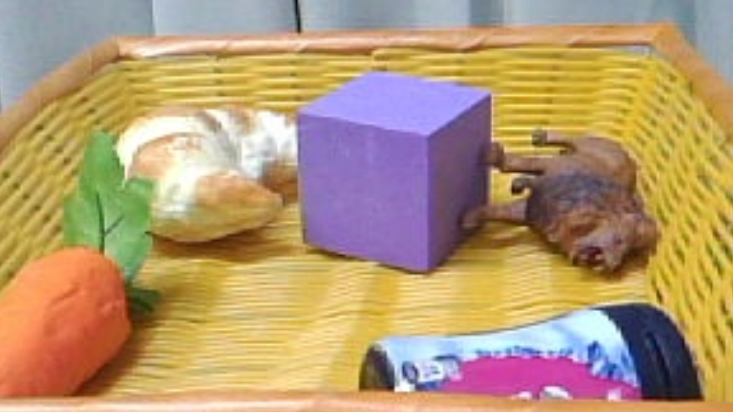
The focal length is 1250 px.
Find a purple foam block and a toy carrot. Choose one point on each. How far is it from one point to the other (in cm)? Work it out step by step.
Purple foam block: pixel (390, 146), depth ≈ 47.7 cm
Toy carrot: pixel (57, 324), depth ≈ 38.6 cm
Difference across the image ≈ 11.8 cm
Depth difference = 47.7 − 38.6 = 9.1 cm
Total distance = √(difference across the image² + depth difference²) = √(11.8² + 9.1²) = 14.9 cm
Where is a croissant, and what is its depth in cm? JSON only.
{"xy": [222, 161], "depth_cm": 51.9}
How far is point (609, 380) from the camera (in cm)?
30.3
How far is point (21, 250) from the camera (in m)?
0.464
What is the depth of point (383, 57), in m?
0.605
